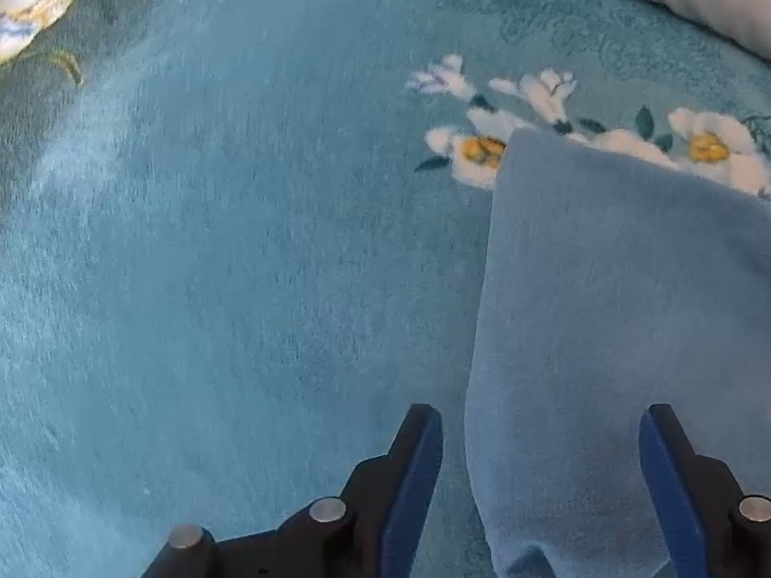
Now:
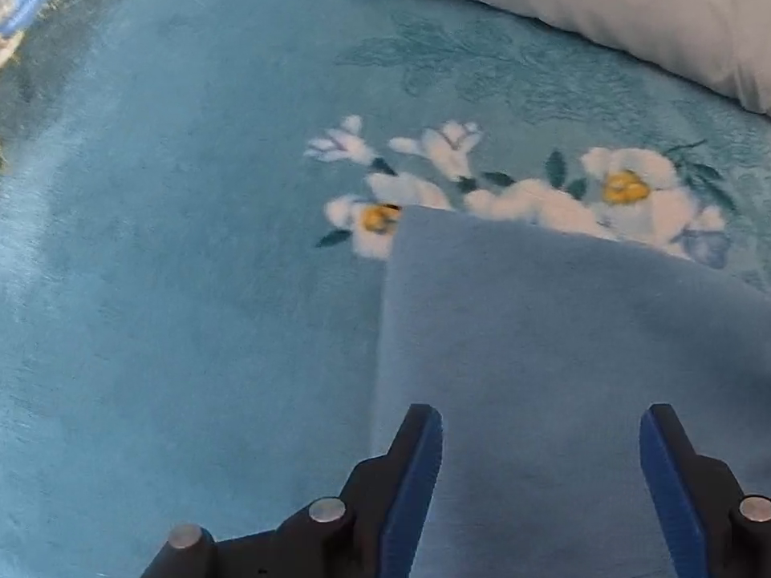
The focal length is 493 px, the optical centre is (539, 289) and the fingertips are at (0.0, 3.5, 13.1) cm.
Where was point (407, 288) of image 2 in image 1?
[516, 206]
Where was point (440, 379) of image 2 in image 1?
[540, 300]
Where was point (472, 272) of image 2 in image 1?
[581, 197]
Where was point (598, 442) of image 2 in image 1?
[698, 366]
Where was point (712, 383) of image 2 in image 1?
out of view
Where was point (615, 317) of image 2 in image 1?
[712, 252]
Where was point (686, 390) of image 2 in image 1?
out of view
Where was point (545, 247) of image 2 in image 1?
[648, 181]
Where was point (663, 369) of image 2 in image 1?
[756, 306]
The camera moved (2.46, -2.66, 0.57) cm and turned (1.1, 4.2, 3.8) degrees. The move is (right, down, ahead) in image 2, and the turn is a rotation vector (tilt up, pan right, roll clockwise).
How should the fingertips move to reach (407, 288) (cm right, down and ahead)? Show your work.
Match in image 1: (516, 206)
Lens distortion: small
Corrected for the turn = (516, 206) rotated by (-1.1, -4.2, -3.8) degrees = (475, 218)
Shift in y = 218 − 288 = -70 px
Pixels from centre = 218 − 289 = -71 px
Depth = (focal length × move down − pixels from centre × move ahead) ÷ shift = (493 × (-2.66) − (-71) × 0.57) ÷ (-70) = (-1311.38 − (-40.47)) ÷ (-70) = -1270.91 ÷ (-70) = 18.2 cm
Right of the camera = (x − centre x) × depth ÷ focal length = (407 − 539) × 18.2 ÷ 493 = -4.9 cm
Down from the camera = (y − centre y) × depth ÷ focal length = (288 − 289) × 18.2 ÷ 493 = 0.0 cm
Offset = (right, down, depth) − fingertips = (-4.9, 0.0, 18.2) − (0.0, 3.5, 13.1) = (-4.9, -3.5, 5.1) cm
Would the fingertips close on that exact spot? no
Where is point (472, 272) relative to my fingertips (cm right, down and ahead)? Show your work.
Match in image 1: (581, 197)
Lens distortion: small
Corrected for the turn = (581, 197) rotated by (-1.1, -4.2, -3.8) degrees = (539, 206)
Shift in x = 539 − 472 = 67 px
Pixels from centre = 539 − 539 = 0 px
Depth = (focal length × move right − pixels from centre × move ahead) ÷ shift = (493 × 2.46 − 0 × 0.57) ÷ 67 = (1212.78 − 0) ÷ 67 = 1212.78 ÷ 67 = 18.1 cm
Right of the camera = (x − centre x) × depth ÷ focal length = (472 − 539) × 18.1 ÷ 493 = -2.5 cm
Down from the camera = (y − centre y) × depth ÷ focal length = (272 − 289) × 18.1 ÷ 493 = -0.6 cm
Offset = (right, down, depth) − fingertips = (-2.5, -0.6, 18.1) − (0.0, 3.5, 13.1) = (-2.5, -4.1, 5.0) cm
Would the fingertips close on that exact spot? no
